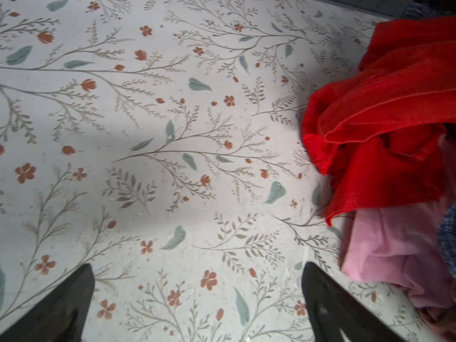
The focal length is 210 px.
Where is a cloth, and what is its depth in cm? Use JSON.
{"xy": [374, 118], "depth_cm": 20.6}
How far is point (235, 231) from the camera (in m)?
0.229
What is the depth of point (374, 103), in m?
0.193
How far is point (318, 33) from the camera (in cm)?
38.3
